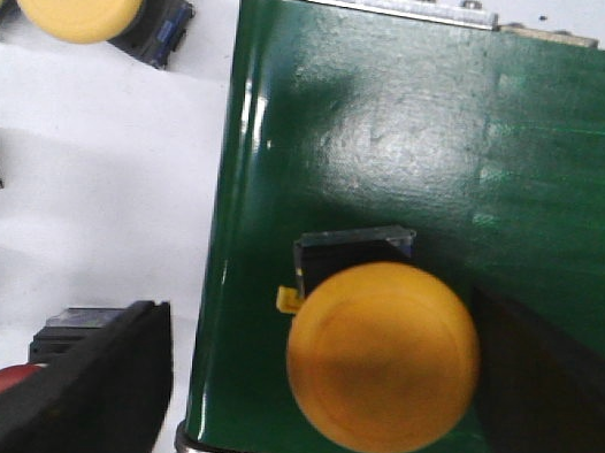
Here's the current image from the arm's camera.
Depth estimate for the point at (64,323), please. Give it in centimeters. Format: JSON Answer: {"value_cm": 24.1}
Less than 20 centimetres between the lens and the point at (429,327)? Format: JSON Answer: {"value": true}
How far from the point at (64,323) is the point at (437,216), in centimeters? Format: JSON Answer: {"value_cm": 16.1}
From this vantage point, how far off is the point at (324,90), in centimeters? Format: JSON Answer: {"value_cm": 17.5}
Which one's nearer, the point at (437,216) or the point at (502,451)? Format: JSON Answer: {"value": "point at (502,451)"}
